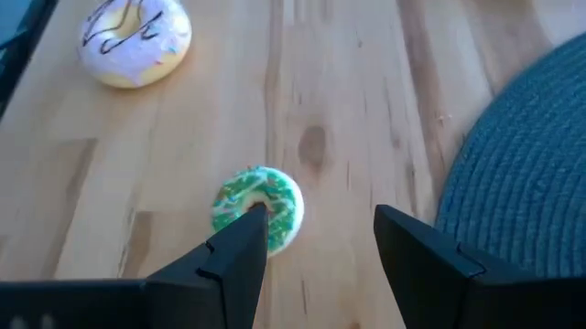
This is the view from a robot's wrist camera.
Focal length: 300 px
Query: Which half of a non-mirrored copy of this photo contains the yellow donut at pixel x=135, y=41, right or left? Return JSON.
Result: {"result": "left"}
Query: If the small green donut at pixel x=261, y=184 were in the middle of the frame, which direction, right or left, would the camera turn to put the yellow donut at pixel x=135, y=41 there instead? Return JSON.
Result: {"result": "left"}
